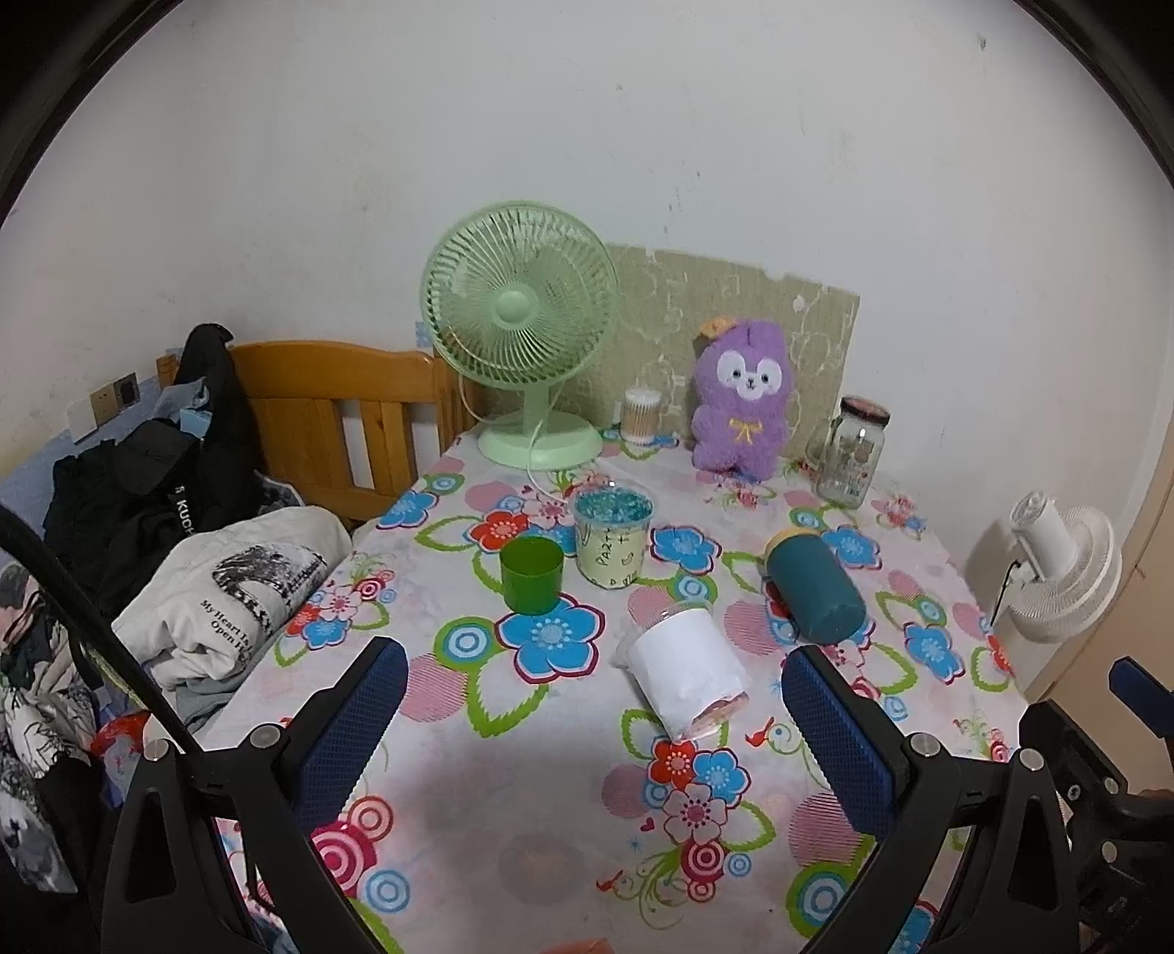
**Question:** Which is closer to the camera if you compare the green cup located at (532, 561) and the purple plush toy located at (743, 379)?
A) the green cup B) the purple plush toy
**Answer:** A

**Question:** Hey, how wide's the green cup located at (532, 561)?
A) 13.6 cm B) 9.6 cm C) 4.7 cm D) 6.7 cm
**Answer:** C

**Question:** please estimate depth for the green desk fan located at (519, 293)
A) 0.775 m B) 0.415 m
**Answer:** B

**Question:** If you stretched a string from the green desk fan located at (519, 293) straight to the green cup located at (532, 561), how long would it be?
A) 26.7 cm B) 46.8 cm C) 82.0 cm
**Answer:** A

